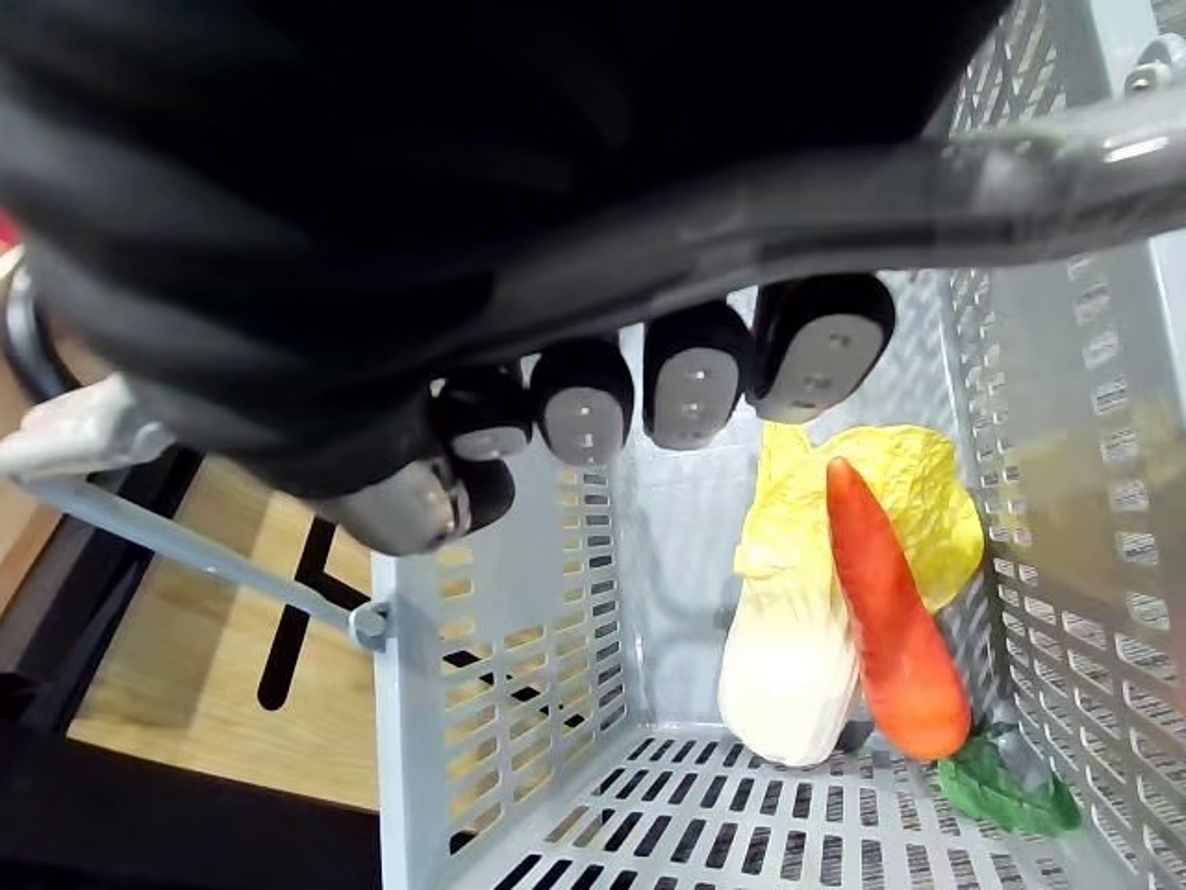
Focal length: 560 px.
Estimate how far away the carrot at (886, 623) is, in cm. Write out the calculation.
Real span: about 12.6 cm
Edges: (826, 472), (940, 757)
Apparent span = sqrt((940 - 826)^2 + (757 - 472)^2) = 307 px
Depth = focal length * real span / apparent span = 560 * 12.6 / 307 = 23.0 cm
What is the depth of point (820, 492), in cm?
27.8
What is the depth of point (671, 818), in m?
0.25
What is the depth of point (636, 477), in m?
0.37
